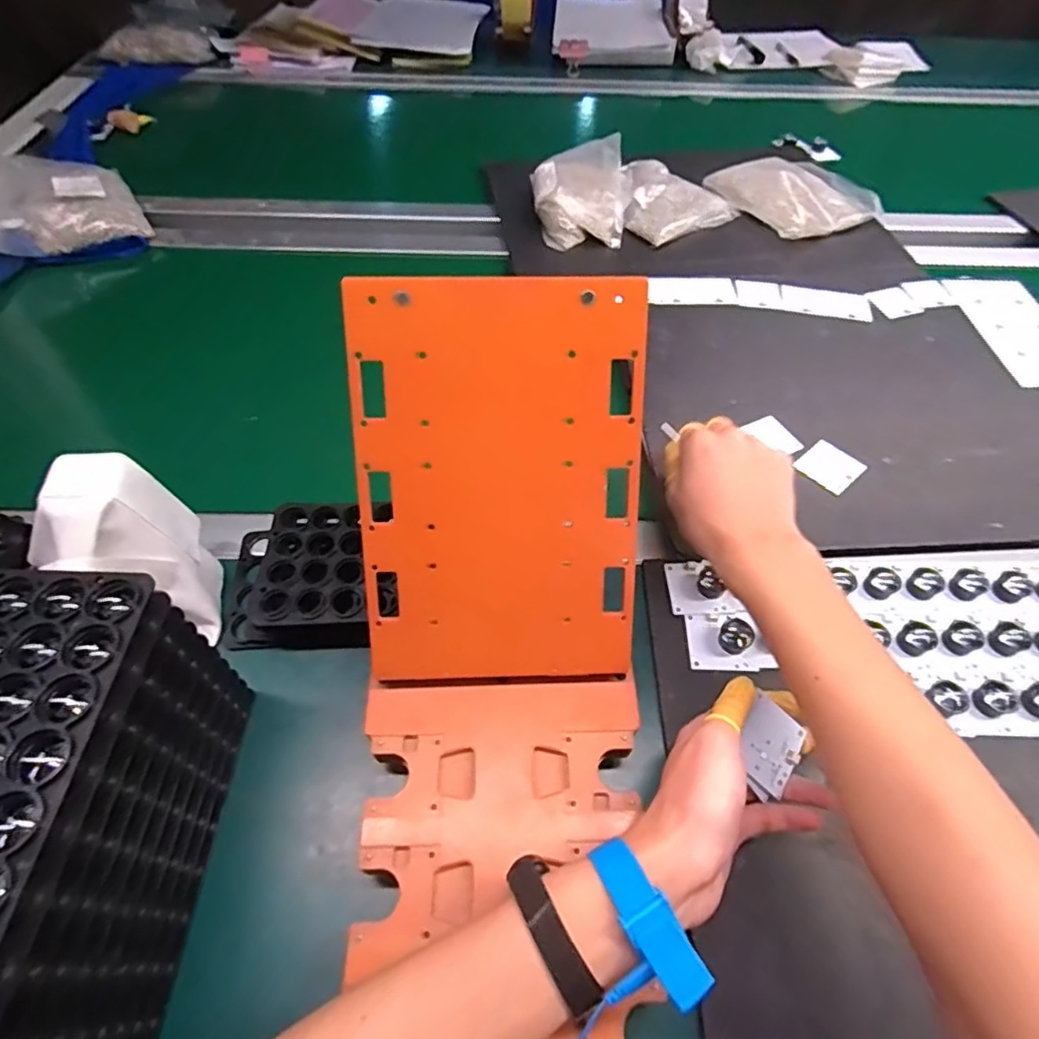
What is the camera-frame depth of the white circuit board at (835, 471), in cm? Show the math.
Opposite edges: (804, 452), (853, 483)
Actual size across the view ≈ 5.1 cm
Size in the image = √((853 - 804)² + (483 - 452)²) = 58 px
Focal length ≈ 600 px
Distance from the camera = focal length · actual size / size in the image = 600 · 5.1 / 58 = 52.8 cm
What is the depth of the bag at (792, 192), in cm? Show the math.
Opposite edges: (703, 180), (882, 213)
Actual size across the view ≈ 24.4 cm
Size in the image = √((882 - 703)² + (213 - 180)²) = 182 px
Distance from the camera = focal length · actual size / size in the image = 600 · 24.4 / 182 = 80.4 cm
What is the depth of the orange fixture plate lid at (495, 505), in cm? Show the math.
Opposite edges: (495, 278), (495, 679)
Actual size across the view ≈ 23.1 cm
Size in the image = 679 - 278 = 401 px
Distance from the camera = focal length · actual size / size in the image = 600 · 23.1 / 401 = 34.6 cm
